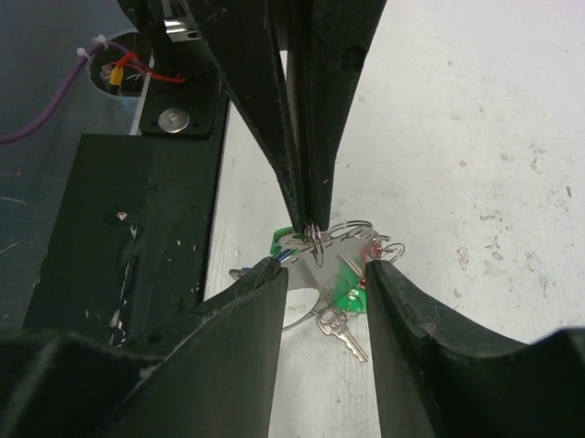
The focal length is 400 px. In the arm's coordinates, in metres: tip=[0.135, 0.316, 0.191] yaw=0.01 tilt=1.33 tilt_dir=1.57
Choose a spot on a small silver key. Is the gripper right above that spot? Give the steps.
Small silver key: pixel (345, 335)
Where the gripper would land: (313, 346)
Error right in the image: about 0.026 m
Error up in the image: about 0.009 m
Image right, in the arm's axes = (cos(yaw), sin(yaw)) = (cos(0.01), sin(0.01)) = (1.000, 0.010)
Image up, in the arm's axes = (-sin(yaw), cos(yaw)) = (-0.010, 1.000)
Move = error right * image right + error up * image up = 0.026 * (1.000, 0.010) + 0.009 * (-0.010, 1.000) = (0.026, 0.009) m
Target = tip + move = (0.135, 0.316) + (0.026, 0.009) = (0.161, 0.325) m
Length of the move = sqrt(0.026^2 + 0.009^2) = 0.028 m
Lined up (within 0.02 m)? 0.028 >= 0.02, so no
